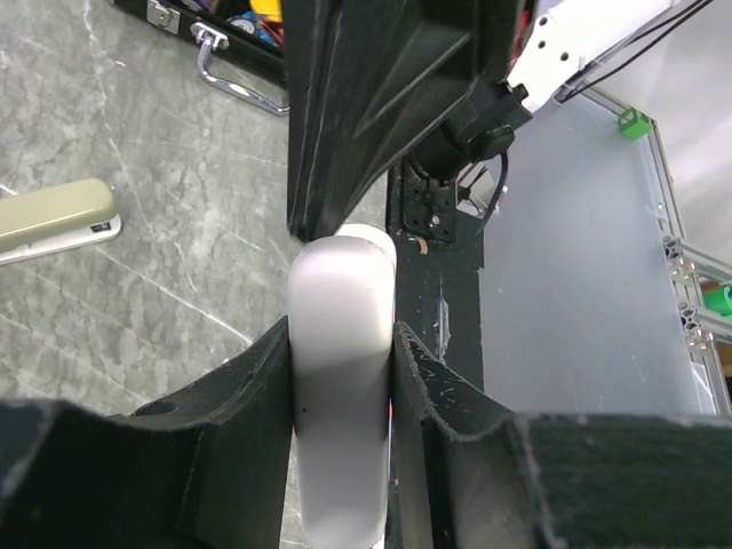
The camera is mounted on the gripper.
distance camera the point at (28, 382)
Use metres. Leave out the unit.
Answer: 0.294
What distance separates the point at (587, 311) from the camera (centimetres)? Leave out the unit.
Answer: 57.1
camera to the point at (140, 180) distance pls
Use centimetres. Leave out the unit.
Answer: 37.5
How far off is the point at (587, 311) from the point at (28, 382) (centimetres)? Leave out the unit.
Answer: 58.0
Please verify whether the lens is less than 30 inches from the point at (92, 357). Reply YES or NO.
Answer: YES.
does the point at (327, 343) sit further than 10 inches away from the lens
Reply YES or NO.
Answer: NO.
